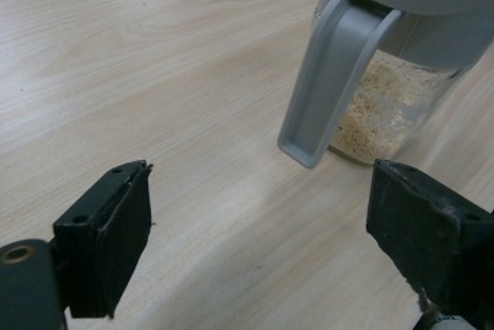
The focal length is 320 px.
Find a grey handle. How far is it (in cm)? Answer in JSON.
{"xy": [353, 25], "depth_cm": 11.0}
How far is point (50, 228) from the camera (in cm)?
14.0
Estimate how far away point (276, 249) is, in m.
0.144
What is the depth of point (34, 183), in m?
0.154
